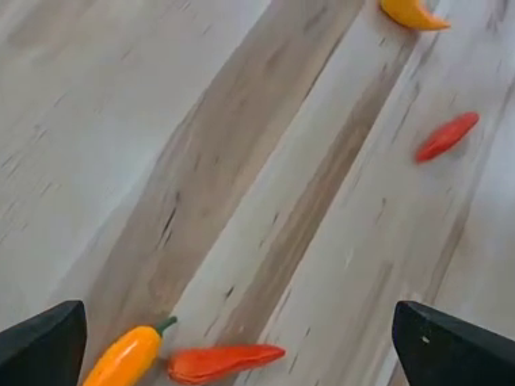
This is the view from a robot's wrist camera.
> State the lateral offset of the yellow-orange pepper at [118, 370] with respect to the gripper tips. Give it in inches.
Should be 1.6 in left.
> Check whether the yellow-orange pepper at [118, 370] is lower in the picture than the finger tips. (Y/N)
Y.
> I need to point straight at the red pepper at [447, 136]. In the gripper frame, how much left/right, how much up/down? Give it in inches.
Move the gripper 5.4 in right and 1.1 in up.
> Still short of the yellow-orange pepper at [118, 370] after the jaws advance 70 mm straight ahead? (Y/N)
N.
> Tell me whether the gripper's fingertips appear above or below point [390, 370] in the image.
The gripper's fingertips appear above point [390, 370] in the image.
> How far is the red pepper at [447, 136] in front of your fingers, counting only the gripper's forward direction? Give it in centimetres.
Close to 17.7 cm.
